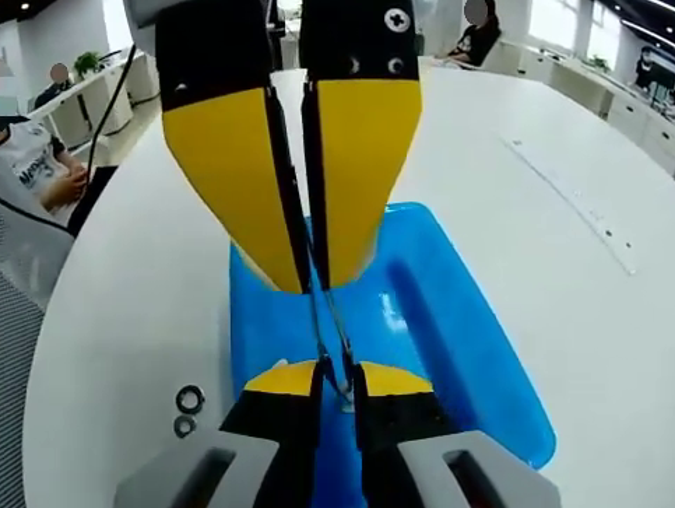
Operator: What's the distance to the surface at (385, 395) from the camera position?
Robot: 8.3 centimetres
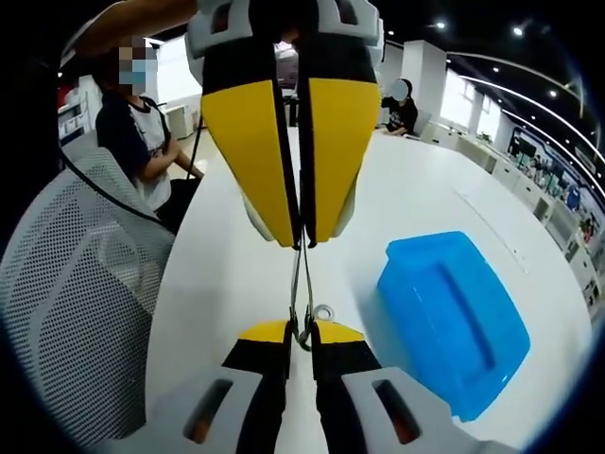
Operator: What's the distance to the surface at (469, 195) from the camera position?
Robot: 39.1 centimetres
